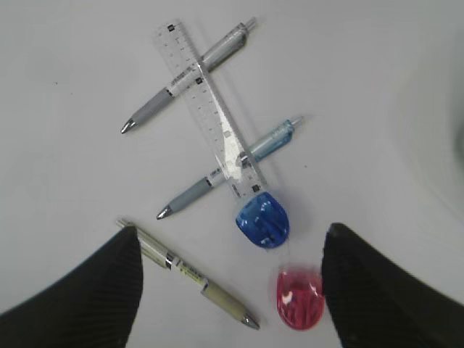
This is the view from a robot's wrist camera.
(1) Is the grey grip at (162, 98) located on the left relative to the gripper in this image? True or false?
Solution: True.
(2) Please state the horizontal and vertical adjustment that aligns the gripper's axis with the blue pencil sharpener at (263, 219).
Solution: 0.029m to the right, 0.088m down.
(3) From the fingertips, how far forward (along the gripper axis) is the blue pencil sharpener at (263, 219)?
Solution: 0.139m.
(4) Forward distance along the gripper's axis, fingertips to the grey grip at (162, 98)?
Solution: 0.199m.
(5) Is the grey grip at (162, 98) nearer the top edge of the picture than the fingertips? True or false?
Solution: True.
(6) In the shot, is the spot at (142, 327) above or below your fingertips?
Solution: Below.
